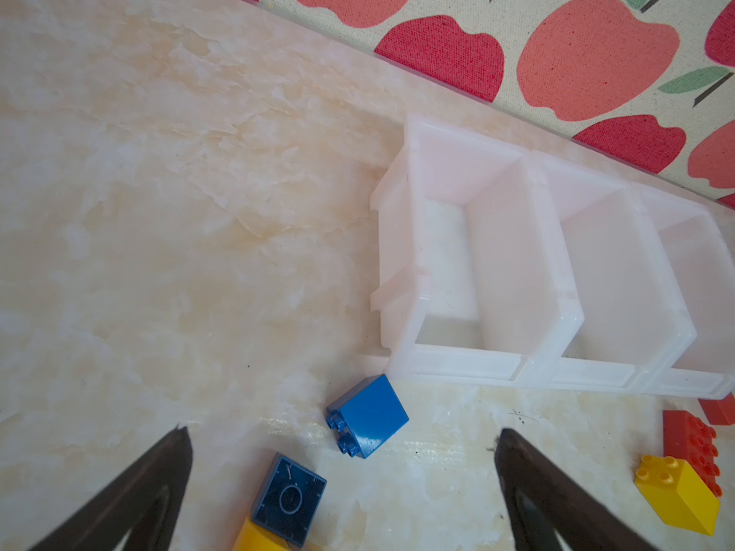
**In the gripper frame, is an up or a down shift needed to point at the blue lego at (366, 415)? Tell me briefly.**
Move the gripper down.

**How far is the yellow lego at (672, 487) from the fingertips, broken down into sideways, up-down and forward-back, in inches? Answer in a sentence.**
For the tool tip to get to the yellow lego at (672, 487), move it 10.8 inches to the right, 7.2 inches down and 3.5 inches forward.

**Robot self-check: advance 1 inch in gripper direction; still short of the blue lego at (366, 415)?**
yes

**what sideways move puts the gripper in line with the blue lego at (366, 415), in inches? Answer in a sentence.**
The lateral offset of the blue lego at (366, 415) from the gripper fingertips is 0.7 inches to the right.

